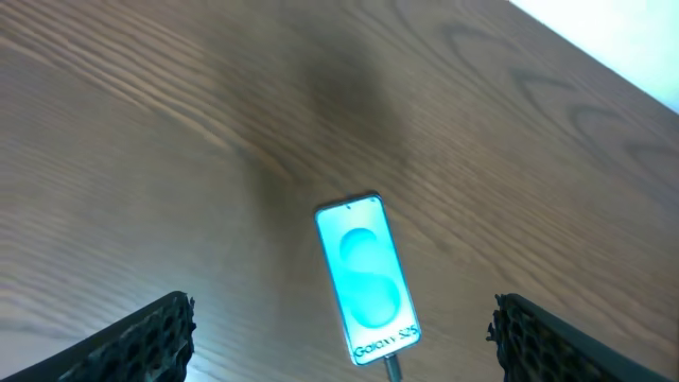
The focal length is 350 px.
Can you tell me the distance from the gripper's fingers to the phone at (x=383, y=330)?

Approximately 244 millimeters.

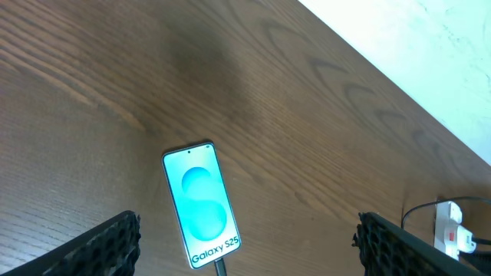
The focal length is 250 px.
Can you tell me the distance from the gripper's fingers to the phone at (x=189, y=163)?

Approximately 231 millimeters.

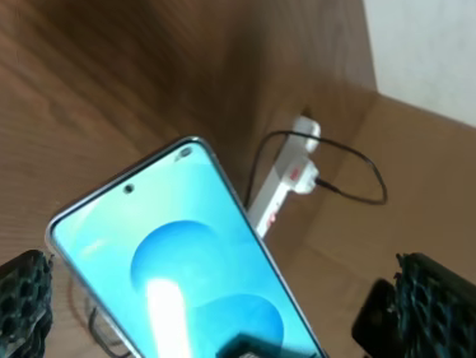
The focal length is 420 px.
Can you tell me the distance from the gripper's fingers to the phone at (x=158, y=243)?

Approximately 74 millimeters.

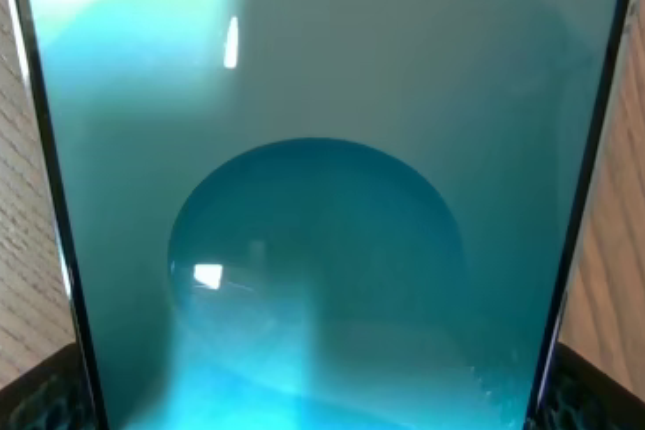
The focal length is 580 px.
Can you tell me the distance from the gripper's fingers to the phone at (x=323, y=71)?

Approximately 54 millimeters.

